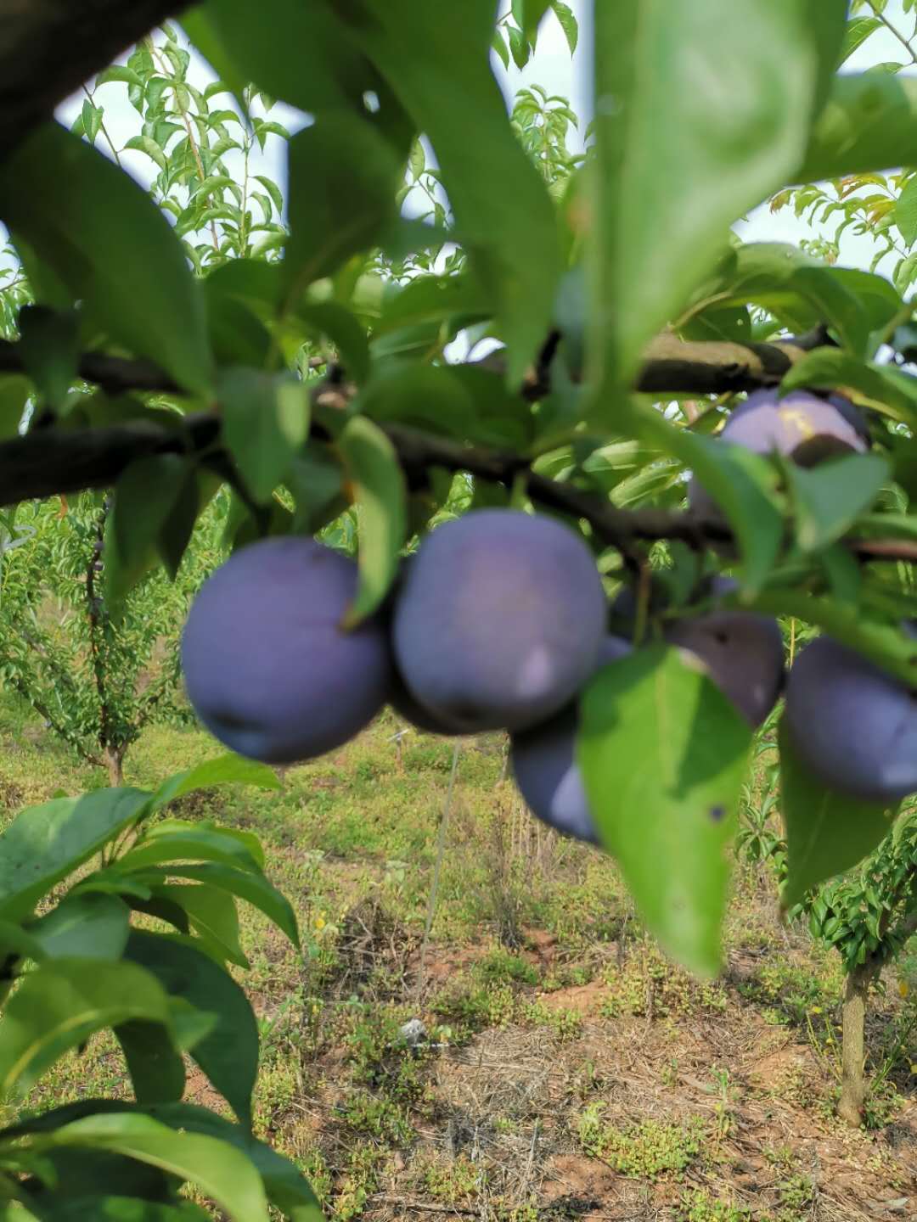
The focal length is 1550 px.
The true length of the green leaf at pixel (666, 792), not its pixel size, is 7.4 cm.
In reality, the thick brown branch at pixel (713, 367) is 1.3 cm wide.
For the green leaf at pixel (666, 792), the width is 3.6 cm.
